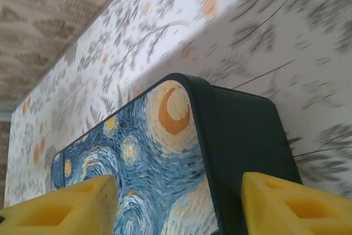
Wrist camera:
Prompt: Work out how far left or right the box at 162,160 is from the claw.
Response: Left: 0.007 metres

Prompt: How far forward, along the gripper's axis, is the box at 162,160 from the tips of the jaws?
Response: About 0.018 metres

